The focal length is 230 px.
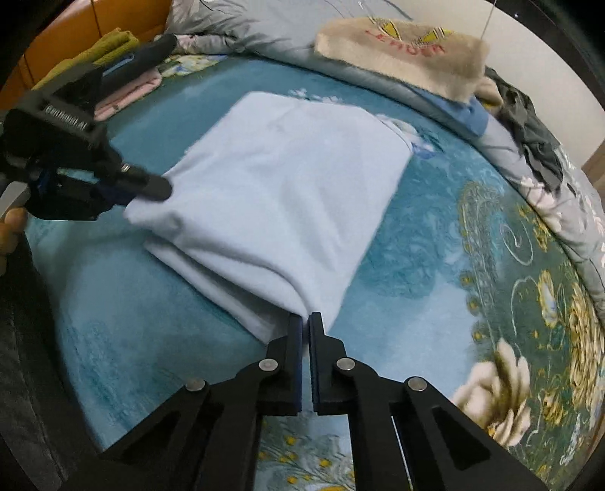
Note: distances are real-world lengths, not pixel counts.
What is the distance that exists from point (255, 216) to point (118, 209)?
19.3cm

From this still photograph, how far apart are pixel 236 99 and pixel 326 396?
39.7 cm

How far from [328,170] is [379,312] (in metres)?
0.128

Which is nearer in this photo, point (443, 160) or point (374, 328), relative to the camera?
point (374, 328)

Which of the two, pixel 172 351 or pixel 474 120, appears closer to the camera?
pixel 172 351

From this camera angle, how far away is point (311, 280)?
0.156 m

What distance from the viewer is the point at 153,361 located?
0.509 feet

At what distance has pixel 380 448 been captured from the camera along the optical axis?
0.042m

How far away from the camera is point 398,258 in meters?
0.197

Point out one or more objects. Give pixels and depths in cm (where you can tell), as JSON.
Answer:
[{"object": "fuzzy beige textile", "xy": [400, 56]}, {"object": "teal floral bedspread", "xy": [434, 264], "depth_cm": 19.7}, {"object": "rumpled quilt", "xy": [242, 30]}]

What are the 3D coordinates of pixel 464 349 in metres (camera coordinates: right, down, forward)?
(0.153, 0.084, 0.166)

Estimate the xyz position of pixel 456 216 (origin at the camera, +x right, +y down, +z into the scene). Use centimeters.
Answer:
(17.9, -5.0, 22.3)

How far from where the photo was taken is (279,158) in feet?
0.618

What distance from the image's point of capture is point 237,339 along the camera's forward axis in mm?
170

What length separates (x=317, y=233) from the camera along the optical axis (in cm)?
16.9

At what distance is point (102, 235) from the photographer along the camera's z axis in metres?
0.194

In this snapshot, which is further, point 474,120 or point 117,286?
point 474,120
